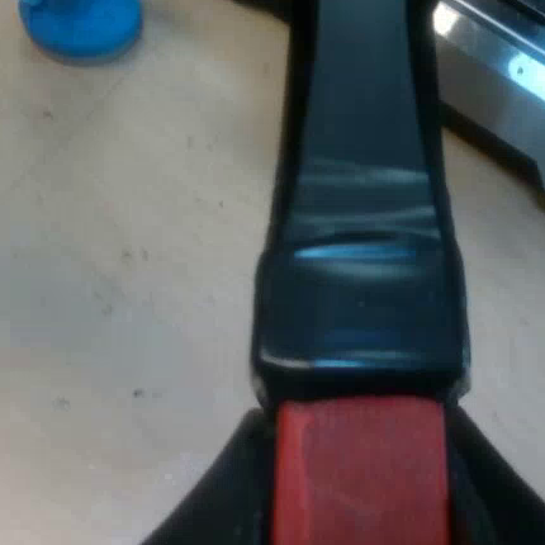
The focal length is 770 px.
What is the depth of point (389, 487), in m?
0.09
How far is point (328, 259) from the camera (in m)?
0.10
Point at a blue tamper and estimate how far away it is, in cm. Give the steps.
Pixel: (79, 14)
Edge pixels: (22, 22), (142, 22)
Size in the image = 142 - 22 = 120 px
Actual size ≈ 5.1 cm
Depth = focal length * actual size / size in the image = 770 * 5.1 / 120 = 32.7 cm
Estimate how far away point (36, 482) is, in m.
0.28
